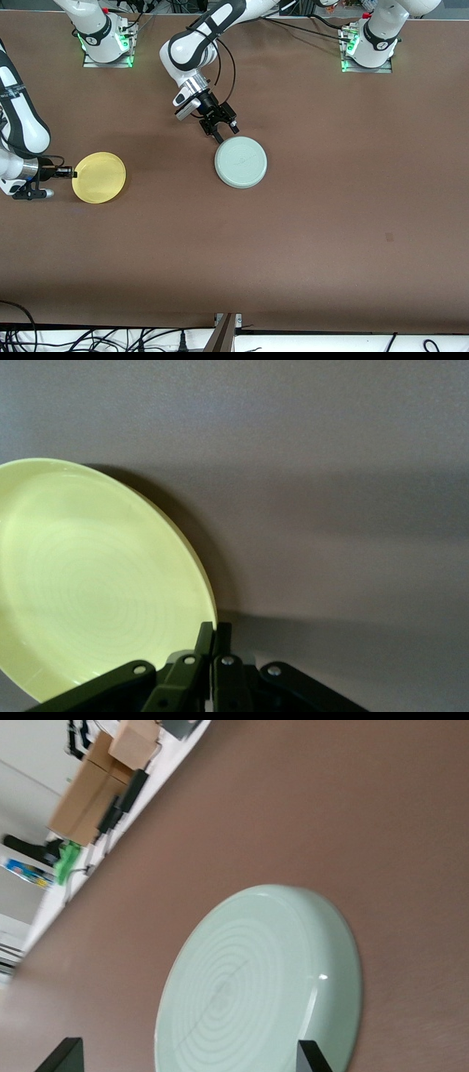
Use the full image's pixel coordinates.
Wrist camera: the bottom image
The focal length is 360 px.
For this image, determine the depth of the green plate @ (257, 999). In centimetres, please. 20.9
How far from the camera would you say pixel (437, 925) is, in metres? 0.172
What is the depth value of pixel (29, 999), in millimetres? 791
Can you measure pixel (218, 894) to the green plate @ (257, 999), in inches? 5.9
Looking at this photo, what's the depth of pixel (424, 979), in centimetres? 16.4
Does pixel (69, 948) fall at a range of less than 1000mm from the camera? yes
